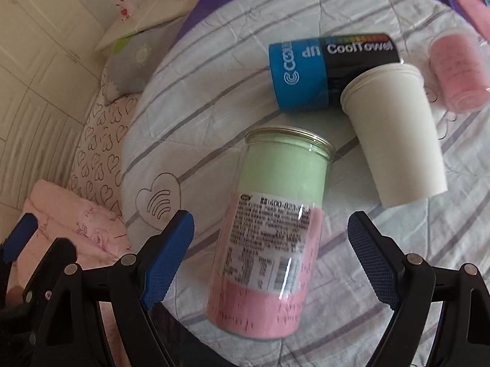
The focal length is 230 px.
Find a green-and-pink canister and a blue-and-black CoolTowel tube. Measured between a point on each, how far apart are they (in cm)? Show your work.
Green-and-pink canister: pixel (274, 226), depth ≈ 11.8 cm
Blue-and-black CoolTowel tube: pixel (332, 69), depth ≈ 15.8 cm
Difference in the image plane ≈ 11.3 cm
Depth difference = 15.8 - 11.8 = 4.0 cm
Total distance = √(difference in the image plane² + depth difference²) = √(11.3² + 4.0²) = 12.0 cm
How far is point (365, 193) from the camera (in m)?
0.172
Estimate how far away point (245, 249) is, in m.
0.116
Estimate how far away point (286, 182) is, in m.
0.128
